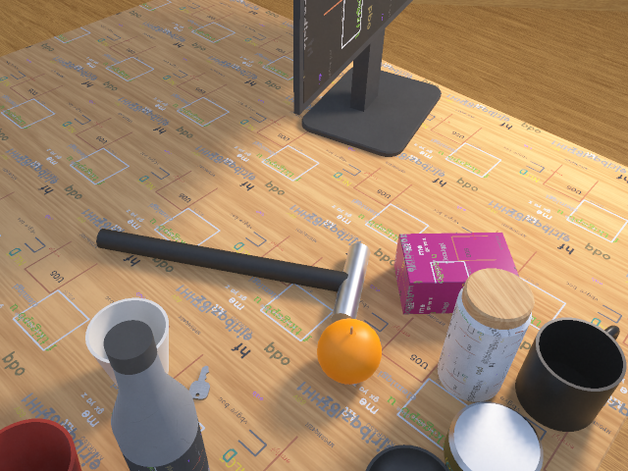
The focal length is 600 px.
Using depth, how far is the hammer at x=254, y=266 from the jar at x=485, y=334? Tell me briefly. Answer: Just about 0.287 m.
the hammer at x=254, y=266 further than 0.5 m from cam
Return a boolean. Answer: true
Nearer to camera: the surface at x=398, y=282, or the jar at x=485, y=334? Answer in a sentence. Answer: That's the jar at x=485, y=334.
